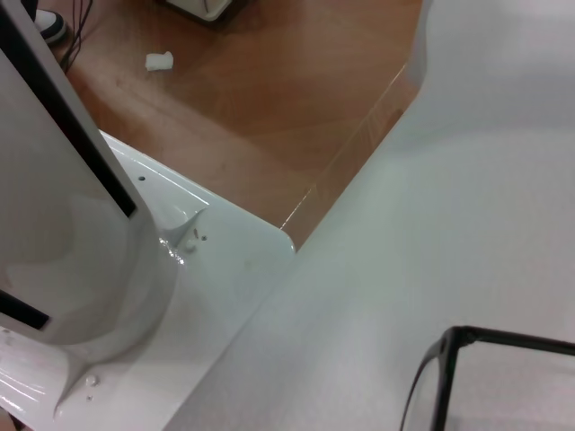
> Can the camera see the wooden floor right now? Reply YES or NO.
YES
